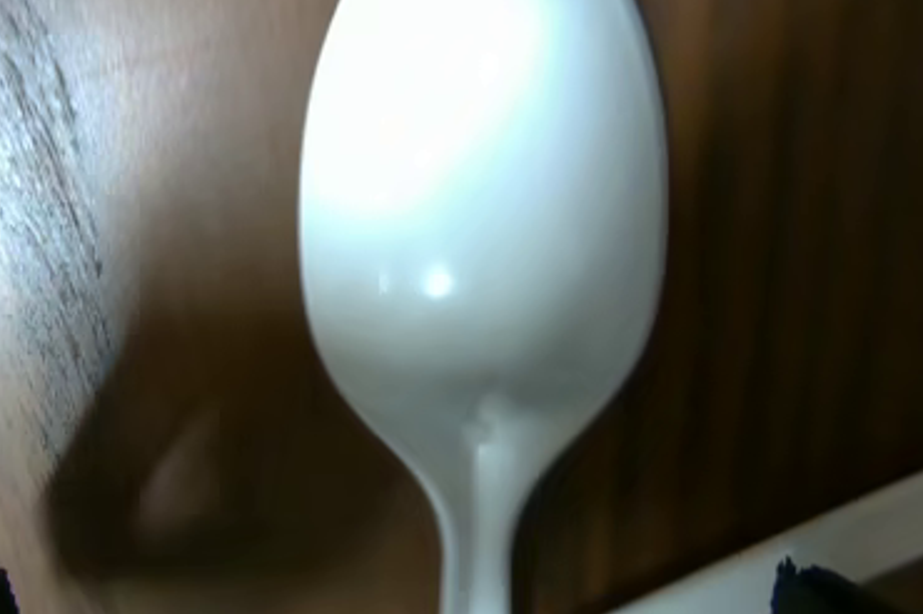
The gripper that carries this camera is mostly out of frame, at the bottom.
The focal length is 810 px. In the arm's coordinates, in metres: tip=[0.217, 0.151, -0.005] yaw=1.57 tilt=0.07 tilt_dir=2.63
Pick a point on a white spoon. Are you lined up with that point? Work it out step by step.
White spoon: pixel (482, 146)
Where the gripper would land: (375, 560)
Error right in the image ≈ 0.010 m
Error up in the image ≈ 0.053 m
Image right, in the arm's axes = (cos(yaw), sin(yaw)) = (cos(1.57), sin(1.57)) = (0.001, 1.000)
Image up, in the arm's axes = (-sin(yaw), cos(yaw)) = (-1.000, 0.001)
Move = error right * image right + error up * image up = 0.010 * (0.001, 1.000) + 0.053 * (-1.000, 0.001) = (-0.053, 0.010) m
Goal = tip + move = (0.217, 0.151) + (-0.053, 0.010) = (0.164, 0.161) m
Distance to move = sqrt((-0.053)^2 + 0.010^2) = 0.054 m
Lined up (within 0.02 m)? 0.054 >= 0.02, so no
